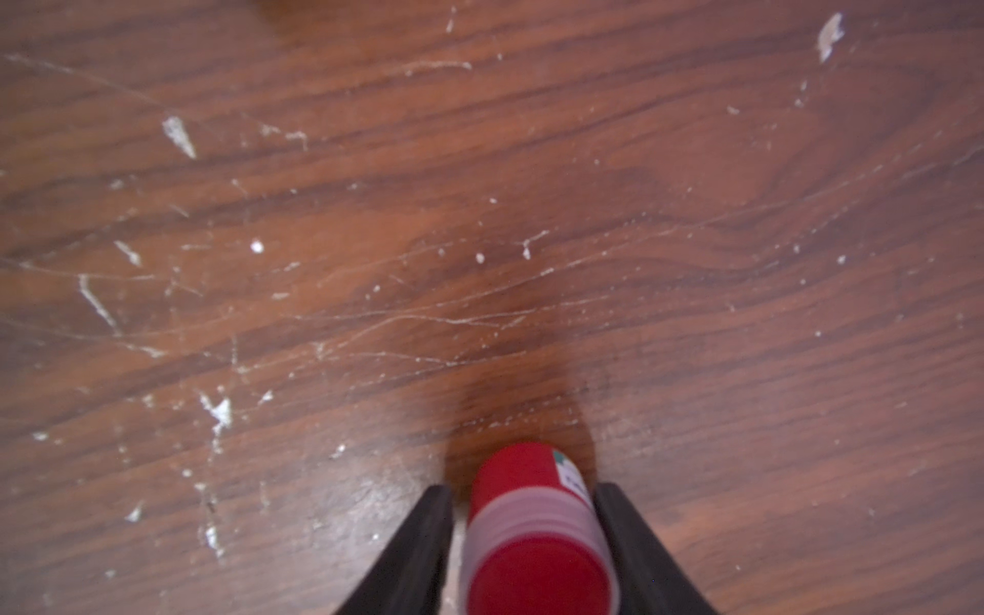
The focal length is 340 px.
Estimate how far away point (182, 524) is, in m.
0.099
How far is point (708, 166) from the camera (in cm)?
9.6
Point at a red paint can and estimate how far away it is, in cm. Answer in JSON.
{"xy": [534, 554], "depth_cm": 6.8}
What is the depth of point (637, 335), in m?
0.100
